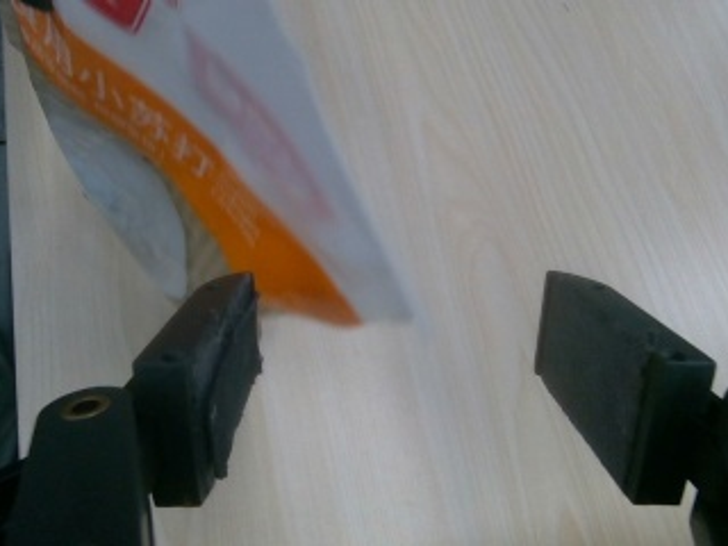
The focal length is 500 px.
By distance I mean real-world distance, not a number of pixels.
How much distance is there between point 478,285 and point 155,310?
0.598 feet

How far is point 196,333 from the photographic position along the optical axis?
75 millimetres

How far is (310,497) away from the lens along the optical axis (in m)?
0.240

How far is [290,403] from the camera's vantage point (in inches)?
9.93

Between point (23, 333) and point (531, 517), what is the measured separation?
0.895ft

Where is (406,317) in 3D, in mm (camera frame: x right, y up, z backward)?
(24, -25, -280)

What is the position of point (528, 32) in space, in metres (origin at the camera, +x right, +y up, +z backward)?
(0.126, 0.184, -0.379)

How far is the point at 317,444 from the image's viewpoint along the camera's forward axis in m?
0.248

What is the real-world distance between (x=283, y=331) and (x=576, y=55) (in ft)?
1.018

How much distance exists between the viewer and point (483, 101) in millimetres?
347

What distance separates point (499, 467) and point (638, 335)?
0.217 m

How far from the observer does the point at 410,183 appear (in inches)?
12.25

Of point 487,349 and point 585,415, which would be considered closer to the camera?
point 585,415

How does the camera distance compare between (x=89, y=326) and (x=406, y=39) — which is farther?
(x=406, y=39)

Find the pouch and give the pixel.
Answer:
(217, 149)

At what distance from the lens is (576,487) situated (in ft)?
0.888

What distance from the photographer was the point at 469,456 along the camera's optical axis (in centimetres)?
26.3

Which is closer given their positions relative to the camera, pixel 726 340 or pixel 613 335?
pixel 613 335
